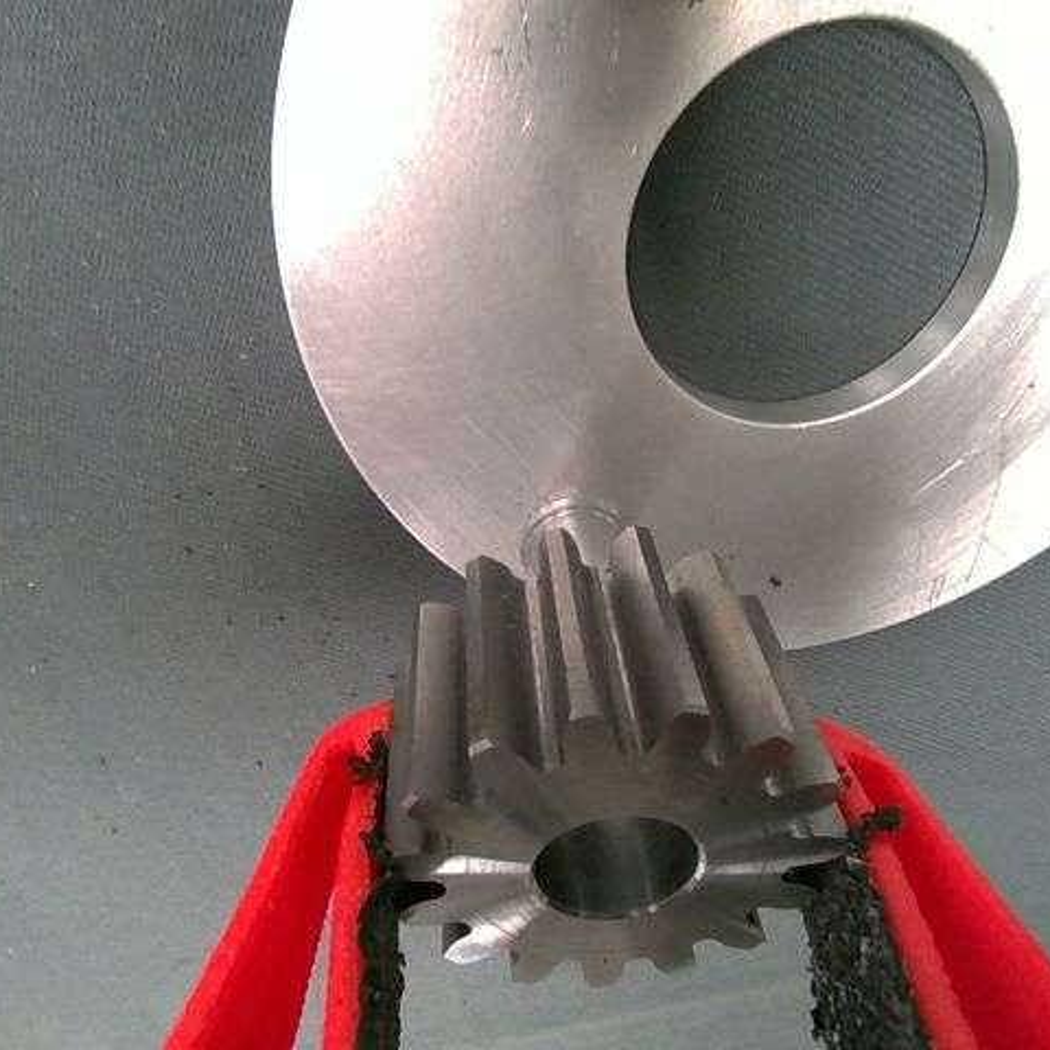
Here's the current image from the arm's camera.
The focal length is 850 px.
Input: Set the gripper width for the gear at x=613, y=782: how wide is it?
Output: 3.8 cm
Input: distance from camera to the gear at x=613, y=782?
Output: 7.0 cm
